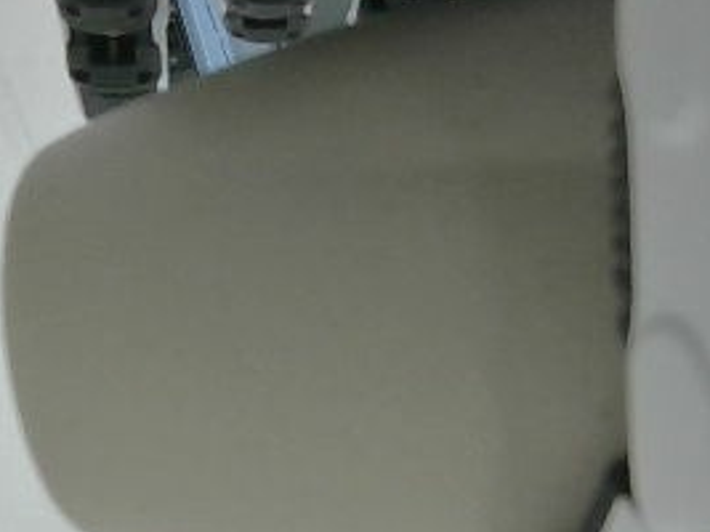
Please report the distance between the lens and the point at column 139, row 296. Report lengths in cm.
11.7 cm
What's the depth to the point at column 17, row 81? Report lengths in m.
0.373 m
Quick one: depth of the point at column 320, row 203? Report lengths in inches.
4.3 in
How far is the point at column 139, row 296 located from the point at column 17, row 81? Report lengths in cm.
27.6 cm
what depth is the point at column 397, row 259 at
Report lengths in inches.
4.2 in
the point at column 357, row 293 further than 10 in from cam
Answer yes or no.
No
